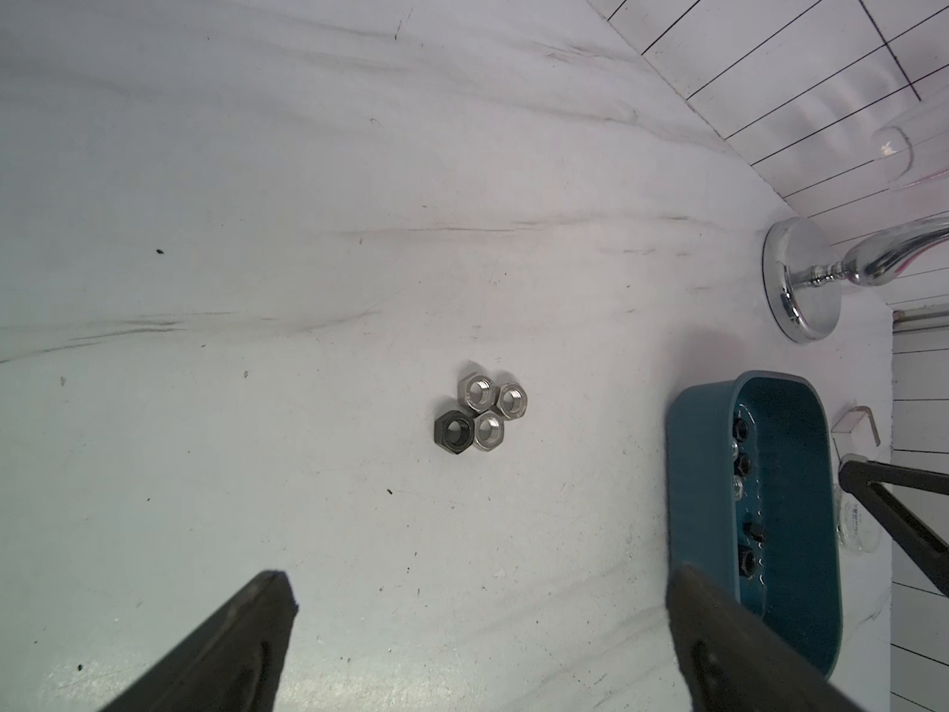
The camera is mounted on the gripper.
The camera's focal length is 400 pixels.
You're trying to reach the teal storage box at (746, 428). Move left or right? Answer: Right
Approach-axis distance from fingertips to the shiny hexagonal nut at (477, 387), please. Answer: 17.6 cm
remaining fingertip advance to the teal storage box at (746, 428)? Answer: 26.7 cm
What's the depth to the black nut at (454, 431)? Answer: 26.4 cm
For the next grasp on the shiny hexagonal nut at (477, 387), shift left or shift right? Answer: Right
what's the side-to-side gap from the fingers to the black nut at (454, 431) Answer: 0.6 cm left
